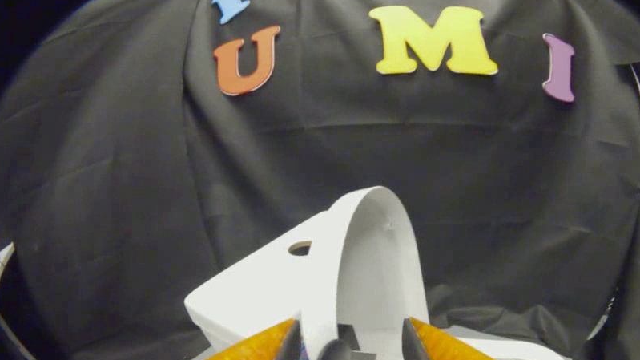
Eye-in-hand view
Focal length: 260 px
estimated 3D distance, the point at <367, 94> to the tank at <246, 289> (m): 0.79
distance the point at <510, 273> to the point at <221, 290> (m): 1.05
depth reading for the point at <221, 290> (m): 0.22
